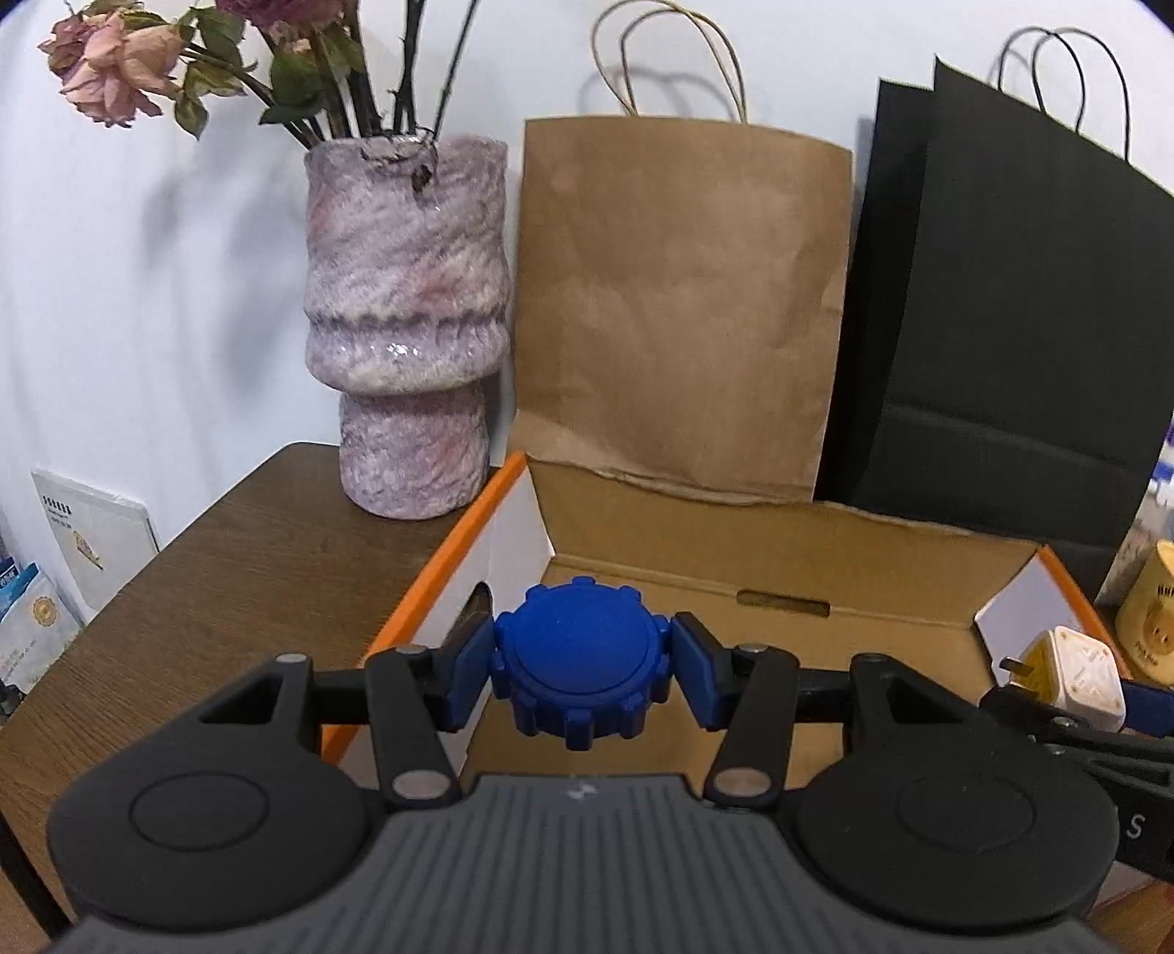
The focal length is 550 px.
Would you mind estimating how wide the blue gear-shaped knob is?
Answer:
4.6 centimeters
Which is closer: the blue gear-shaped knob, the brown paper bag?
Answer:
the blue gear-shaped knob
